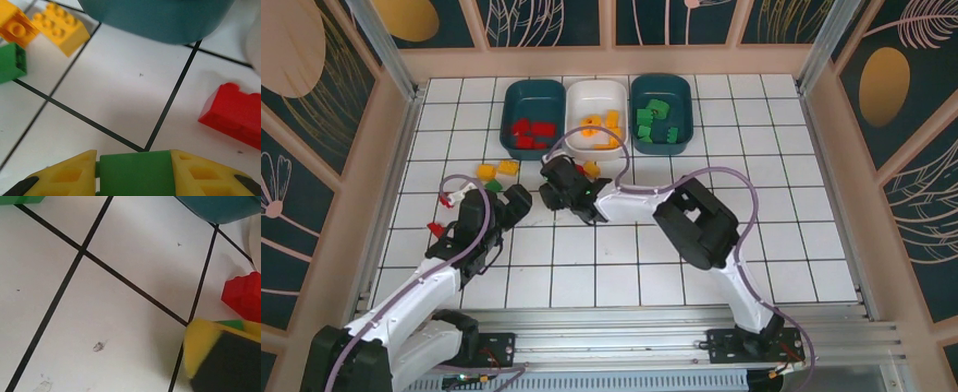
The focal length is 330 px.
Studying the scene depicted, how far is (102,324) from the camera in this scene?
0.205 m

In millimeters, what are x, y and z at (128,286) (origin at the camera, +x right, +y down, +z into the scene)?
(-1, -5, 223)

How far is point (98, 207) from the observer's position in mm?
222

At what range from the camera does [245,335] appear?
16.9 centimetres

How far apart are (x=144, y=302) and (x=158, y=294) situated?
1.5 cm

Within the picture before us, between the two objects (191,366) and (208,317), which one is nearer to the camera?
(191,366)

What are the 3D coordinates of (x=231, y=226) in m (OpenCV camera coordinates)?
(0.095, -0.064, 0.307)

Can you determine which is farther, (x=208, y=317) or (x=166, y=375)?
(x=208, y=317)

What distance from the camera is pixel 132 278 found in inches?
8.89

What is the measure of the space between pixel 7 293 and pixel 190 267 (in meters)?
0.145

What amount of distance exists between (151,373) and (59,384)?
6.5 centimetres

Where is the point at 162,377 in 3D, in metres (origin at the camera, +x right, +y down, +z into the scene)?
(0.021, 0.056, 0.224)

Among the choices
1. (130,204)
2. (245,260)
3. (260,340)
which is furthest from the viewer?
(245,260)

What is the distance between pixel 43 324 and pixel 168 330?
9.3 cm

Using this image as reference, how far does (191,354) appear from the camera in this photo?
0.632ft

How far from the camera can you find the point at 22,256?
184mm

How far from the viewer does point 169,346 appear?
0.233 m

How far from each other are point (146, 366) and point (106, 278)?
64mm

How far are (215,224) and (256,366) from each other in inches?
6.74

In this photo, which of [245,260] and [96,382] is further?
[245,260]

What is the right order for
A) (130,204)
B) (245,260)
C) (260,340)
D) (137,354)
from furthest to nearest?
1. (245,260)
2. (130,204)
3. (137,354)
4. (260,340)

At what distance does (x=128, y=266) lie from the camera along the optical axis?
226mm

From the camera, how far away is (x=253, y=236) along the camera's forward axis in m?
0.304
